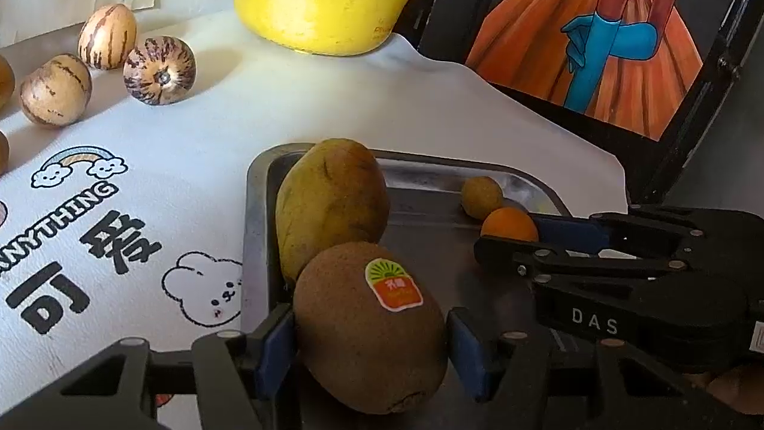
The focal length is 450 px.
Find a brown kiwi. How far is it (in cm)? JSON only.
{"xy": [373, 340], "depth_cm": 12.3}
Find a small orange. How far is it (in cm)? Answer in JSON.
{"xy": [509, 223], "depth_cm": 23.3}
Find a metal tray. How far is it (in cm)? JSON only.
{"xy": [429, 232], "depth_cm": 25.0}
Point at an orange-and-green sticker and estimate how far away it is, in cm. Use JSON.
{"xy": [396, 291], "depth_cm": 13.2}
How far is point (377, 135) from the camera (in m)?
0.329
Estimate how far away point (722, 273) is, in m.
0.135
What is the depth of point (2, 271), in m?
0.144
